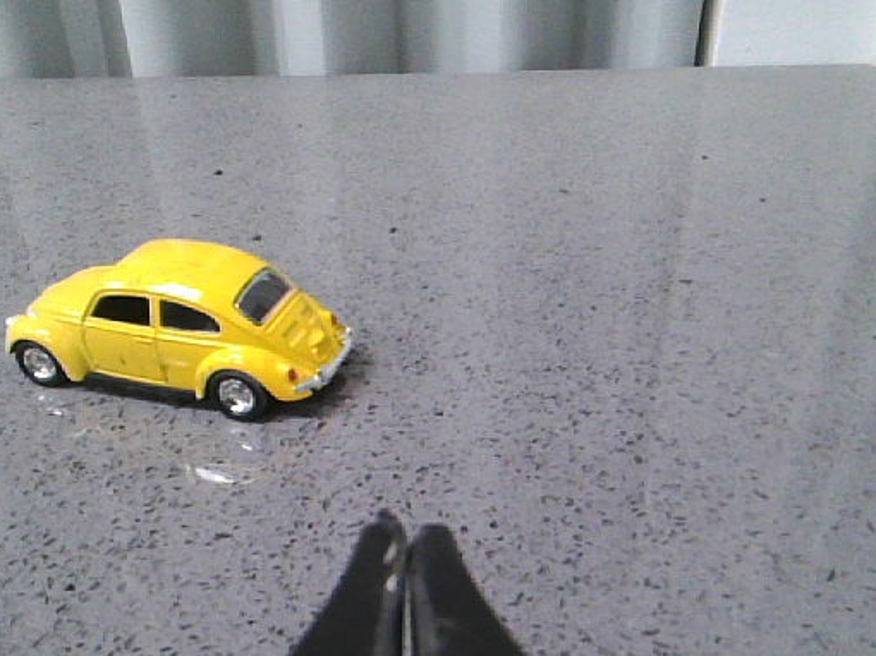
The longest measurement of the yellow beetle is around 10.1 centimeters.
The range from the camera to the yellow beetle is 24.6 centimeters.
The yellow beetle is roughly 4.7 centimeters across.
